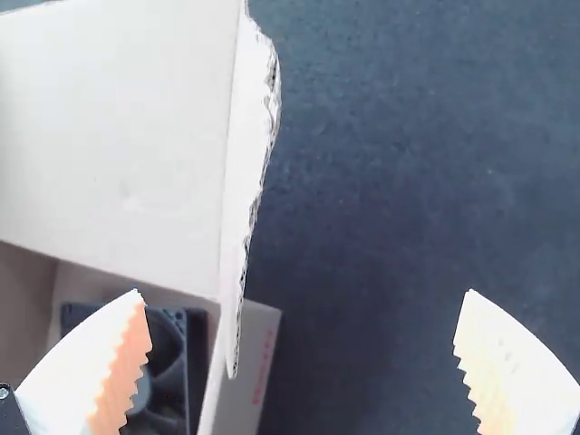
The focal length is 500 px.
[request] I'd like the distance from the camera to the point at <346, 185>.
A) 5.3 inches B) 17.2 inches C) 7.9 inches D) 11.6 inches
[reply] D
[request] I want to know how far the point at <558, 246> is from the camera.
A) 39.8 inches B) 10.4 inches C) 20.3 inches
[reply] B
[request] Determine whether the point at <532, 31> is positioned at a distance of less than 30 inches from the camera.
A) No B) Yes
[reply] B
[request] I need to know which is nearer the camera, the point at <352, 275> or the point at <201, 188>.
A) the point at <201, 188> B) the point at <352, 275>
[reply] A
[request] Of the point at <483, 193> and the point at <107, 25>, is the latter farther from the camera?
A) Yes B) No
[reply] B
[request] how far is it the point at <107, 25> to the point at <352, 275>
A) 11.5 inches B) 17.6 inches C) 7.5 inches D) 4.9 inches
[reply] C
